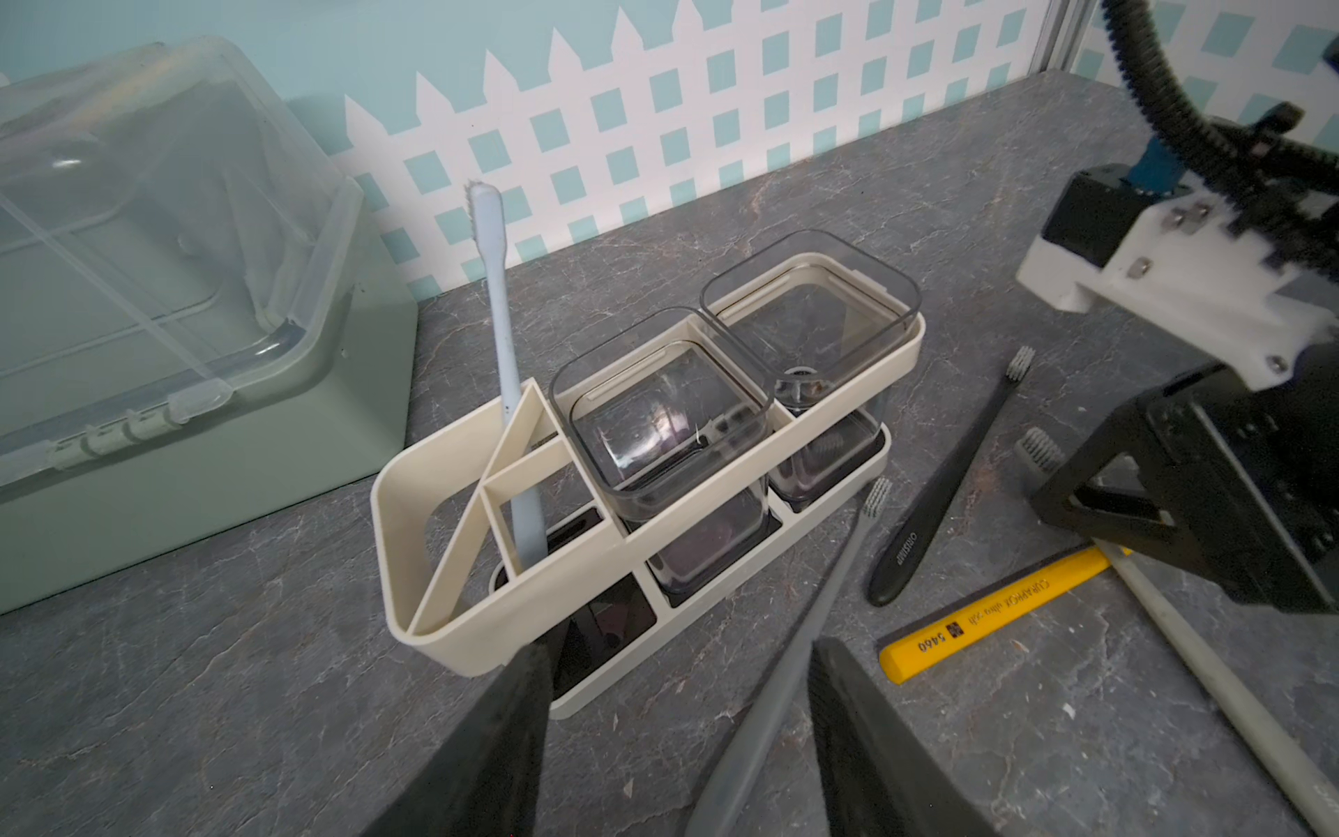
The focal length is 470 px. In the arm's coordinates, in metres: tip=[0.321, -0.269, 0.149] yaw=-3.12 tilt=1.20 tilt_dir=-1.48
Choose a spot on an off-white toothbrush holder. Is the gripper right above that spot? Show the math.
Off-white toothbrush holder: pixel (653, 539)
Where the gripper would land: (733, 763)
Offset right in the picture ≈ -0.017 m
Offset up in the picture ≈ 0.051 m
Picture right, in the arm's axes = (cos(yaw), sin(yaw)) = (cos(-3.12), sin(-3.12)) = (-1.000, -0.022)
Picture up, in the arm's axes = (-sin(yaw), cos(yaw)) = (0.022, -1.000)
Move = offset right · picture right + offset up · picture up = -0.017 · (-1.000, -0.022) + 0.051 · (0.022, -1.000) = (0.018, -0.051) m
New position = tip + move = (0.321, -0.269) + (0.018, -0.051) = (0.339, -0.320) m
Distance to move = √(0.018² + (-0.051)²) = 0.054 m
Lined up (within 0.02 m)? 0.054 ≥ 0.02, so no
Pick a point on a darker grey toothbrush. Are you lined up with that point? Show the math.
Darker grey toothbrush: pixel (768, 715)
Where the gripper would land: (733, 763)
Offset right in the picture ≈ 0.016 m
Offset up in the picture ≈ 0.017 m
Picture right, in the arm's axes = (cos(yaw), sin(yaw)) = (cos(-3.12), sin(-3.12)) = (-1.000, -0.022)
Picture up, in the arm's axes = (-sin(yaw), cos(yaw)) = (0.022, -1.000)
Move = offset right · picture right + offset up · picture up = 0.016 · (-1.000, -0.022) + 0.017 · (0.022, -1.000) = (-0.016, -0.017) m
New position = tip + move = (0.321, -0.269) + (-0.016, -0.017) = (0.305, -0.286) m
Distance to move = √((-0.016)² + (-0.017)²) = 0.023 m
Lined up (within 0.02 m)? 0.023 ≥ 0.02, so no
